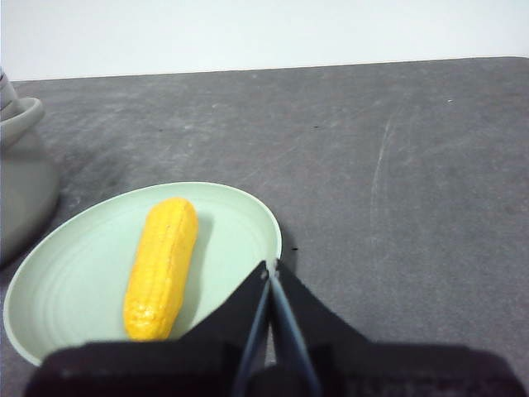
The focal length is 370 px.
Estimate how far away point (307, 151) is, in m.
0.453
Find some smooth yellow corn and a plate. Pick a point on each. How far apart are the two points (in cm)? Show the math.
Smooth yellow corn: pixel (157, 281), depth: about 24.4 cm
Plate: pixel (64, 295), depth: about 28.6 cm
Difference in the image plane: about 8.6 cm
Depth difference = 28.6 - 24.4 = 4.2 cm
Straight-line distance = sqrt(difference in the image plane^2 + depth difference^2) = sqrt(8.6^2 + 4.2^2) = 9.6 cm
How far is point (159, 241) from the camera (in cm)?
27.3
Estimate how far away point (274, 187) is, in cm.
39.5
